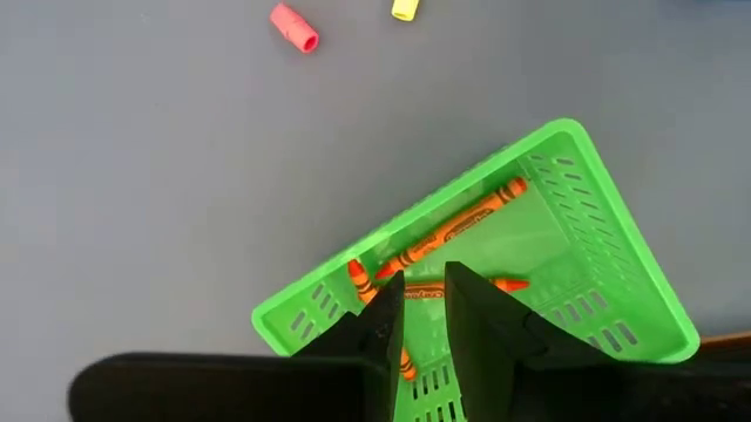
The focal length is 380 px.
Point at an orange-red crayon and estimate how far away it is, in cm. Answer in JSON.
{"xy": [509, 191], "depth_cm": 18.3}
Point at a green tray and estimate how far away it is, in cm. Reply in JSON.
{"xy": [561, 239], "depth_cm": 19.7}
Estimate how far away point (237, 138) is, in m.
0.199
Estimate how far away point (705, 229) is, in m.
0.195
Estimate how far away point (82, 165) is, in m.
0.211
